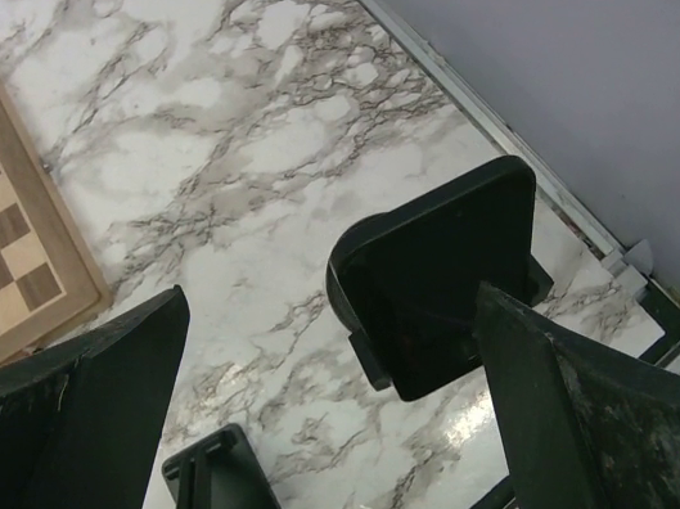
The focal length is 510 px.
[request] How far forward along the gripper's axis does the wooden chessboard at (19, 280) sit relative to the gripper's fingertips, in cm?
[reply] 16.0 cm or so.
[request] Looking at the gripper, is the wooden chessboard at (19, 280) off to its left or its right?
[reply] Hmm, left.
